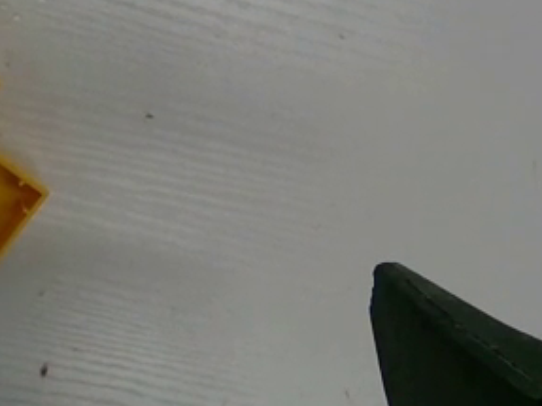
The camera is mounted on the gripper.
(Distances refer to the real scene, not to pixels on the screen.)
Measured point to point, point <174, 146> and point <269, 301> are six centimetres apart.
The z-distance from the camera to point <286, 2> is twenty-three centimetres.
The distance from the camera to point <153, 191> is twenty-three centimetres.
Seen from the camera, point <223, 97> lies at a depth of twenty-three centimetres.
The distance of point <131, 361> from point <223, 97> is about nine centimetres.
